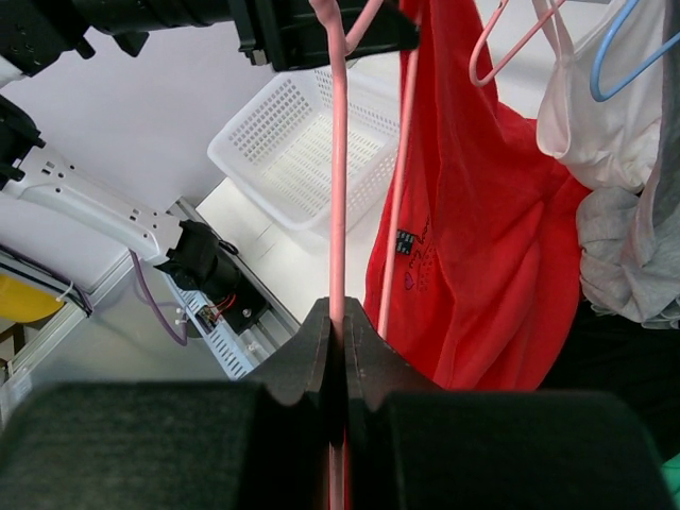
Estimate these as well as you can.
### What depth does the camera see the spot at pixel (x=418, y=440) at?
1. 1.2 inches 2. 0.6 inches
1

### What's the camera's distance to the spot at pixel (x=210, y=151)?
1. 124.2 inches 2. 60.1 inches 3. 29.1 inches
3

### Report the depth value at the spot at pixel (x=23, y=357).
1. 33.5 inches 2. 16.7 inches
1

